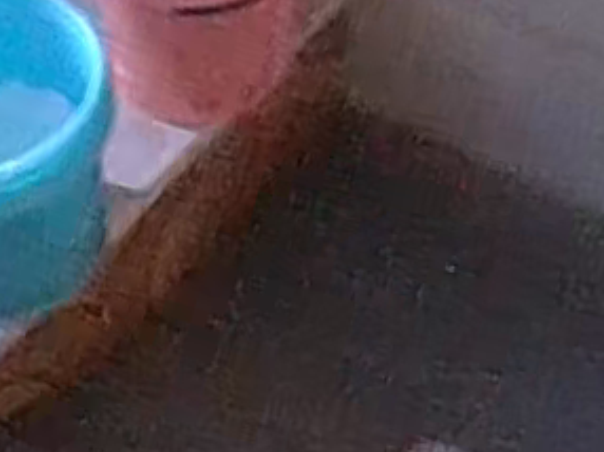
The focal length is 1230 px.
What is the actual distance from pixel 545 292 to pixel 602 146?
8.8 cm

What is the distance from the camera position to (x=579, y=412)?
696 mm

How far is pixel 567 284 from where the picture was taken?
71.8 centimetres

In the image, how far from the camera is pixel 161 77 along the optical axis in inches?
23.90

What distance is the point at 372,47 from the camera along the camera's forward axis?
73.1 centimetres

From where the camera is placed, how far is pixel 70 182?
0.525 metres

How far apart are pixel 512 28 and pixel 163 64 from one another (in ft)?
0.727

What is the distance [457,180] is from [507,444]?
155 mm

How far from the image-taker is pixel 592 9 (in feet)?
2.307

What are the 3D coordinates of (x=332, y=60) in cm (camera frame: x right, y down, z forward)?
(1.8, -9.8, 73.4)

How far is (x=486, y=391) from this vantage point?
27.66 inches

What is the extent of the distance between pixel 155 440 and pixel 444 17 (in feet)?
0.960

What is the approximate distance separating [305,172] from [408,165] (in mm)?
61

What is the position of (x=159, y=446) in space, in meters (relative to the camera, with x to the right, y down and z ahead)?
(-0.077, 0.119, 0.655)

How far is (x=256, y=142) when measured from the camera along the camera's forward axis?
2.424 feet

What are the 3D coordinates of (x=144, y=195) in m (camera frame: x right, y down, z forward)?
(-0.082, -0.016, 0.633)

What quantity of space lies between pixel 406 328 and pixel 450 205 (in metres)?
0.077

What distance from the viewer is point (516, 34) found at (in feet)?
2.358
